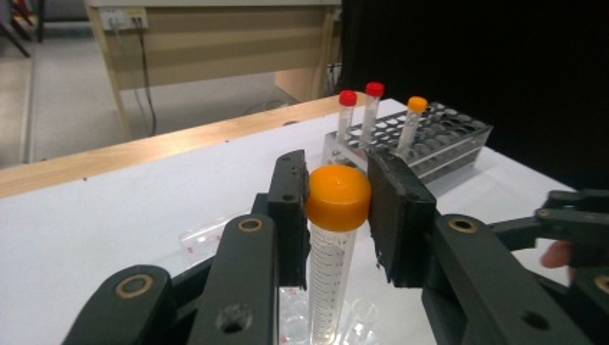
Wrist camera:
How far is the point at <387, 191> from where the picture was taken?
about 9 cm
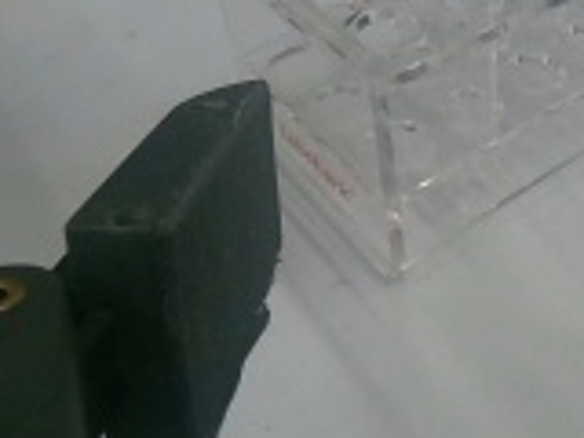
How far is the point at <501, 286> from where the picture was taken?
about 21 cm
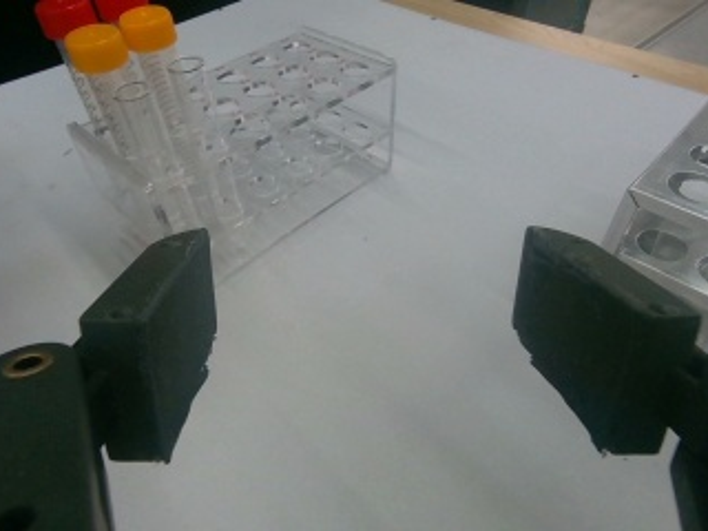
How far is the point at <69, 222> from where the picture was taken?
about 29 cm
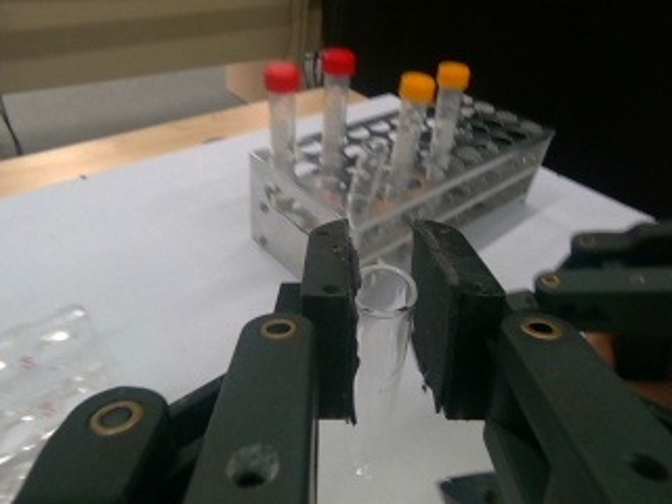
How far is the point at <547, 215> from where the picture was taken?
about 42 cm
